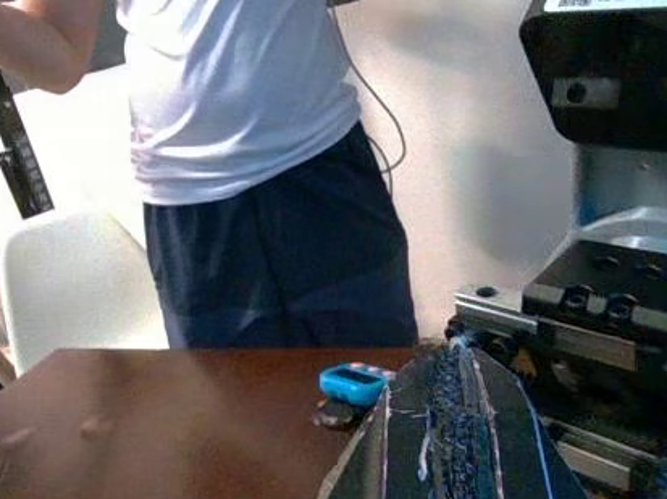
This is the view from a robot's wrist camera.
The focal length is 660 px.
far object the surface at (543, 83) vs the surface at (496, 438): the surface at (543, 83)
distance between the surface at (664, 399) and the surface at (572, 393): 2cm
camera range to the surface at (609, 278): 15cm
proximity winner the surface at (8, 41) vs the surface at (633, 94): the surface at (633, 94)
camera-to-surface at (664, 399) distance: 14cm
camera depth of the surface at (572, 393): 16cm
